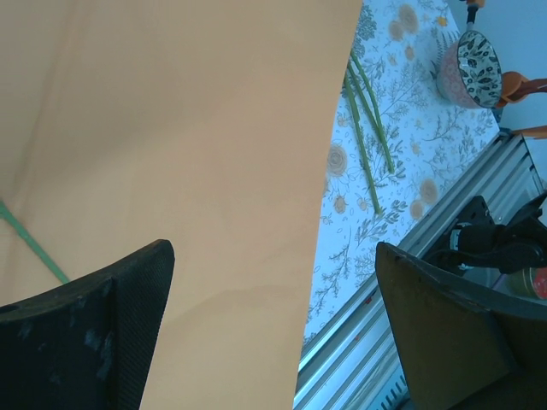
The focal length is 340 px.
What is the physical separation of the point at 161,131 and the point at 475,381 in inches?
11.72

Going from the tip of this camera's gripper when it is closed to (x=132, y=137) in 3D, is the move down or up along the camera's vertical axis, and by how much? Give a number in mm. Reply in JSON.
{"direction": "up", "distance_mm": 79}

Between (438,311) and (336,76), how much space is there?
15.19 inches

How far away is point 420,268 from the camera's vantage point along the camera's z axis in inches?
4.13

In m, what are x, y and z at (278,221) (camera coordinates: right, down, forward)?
(0.009, 0.017, 0.363)

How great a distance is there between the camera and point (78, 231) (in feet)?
0.89

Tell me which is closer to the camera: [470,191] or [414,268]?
[414,268]

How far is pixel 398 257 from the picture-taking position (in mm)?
119

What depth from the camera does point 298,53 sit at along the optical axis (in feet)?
1.30

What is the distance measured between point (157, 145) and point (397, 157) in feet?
1.06

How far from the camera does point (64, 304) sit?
0.08 meters

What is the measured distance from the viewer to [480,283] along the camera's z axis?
0.52m

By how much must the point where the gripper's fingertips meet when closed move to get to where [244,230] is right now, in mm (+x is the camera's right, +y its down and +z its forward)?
(-28, 6, 193)

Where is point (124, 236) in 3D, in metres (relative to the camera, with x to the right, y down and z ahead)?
(-0.126, 0.026, 0.287)

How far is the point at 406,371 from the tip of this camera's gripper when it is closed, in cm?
6.9

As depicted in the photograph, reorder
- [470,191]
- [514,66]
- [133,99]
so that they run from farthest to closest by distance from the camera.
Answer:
[514,66] > [470,191] > [133,99]

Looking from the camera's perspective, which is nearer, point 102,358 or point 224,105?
point 102,358

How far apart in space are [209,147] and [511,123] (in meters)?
0.63

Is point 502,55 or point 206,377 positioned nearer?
point 206,377

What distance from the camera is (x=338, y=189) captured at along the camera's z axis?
408 millimetres

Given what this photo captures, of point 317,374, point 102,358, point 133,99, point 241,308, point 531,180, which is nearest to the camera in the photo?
point 102,358

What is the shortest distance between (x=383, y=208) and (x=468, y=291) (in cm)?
37.2

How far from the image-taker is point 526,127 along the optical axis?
639 mm

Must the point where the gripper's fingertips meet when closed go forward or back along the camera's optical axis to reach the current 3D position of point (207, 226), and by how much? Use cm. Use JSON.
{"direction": "forward", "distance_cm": 17.5}

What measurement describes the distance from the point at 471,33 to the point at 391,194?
27.7cm

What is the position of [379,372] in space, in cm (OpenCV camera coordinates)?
(13.8, 21.1, 41.9)

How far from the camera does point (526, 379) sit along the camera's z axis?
60 millimetres
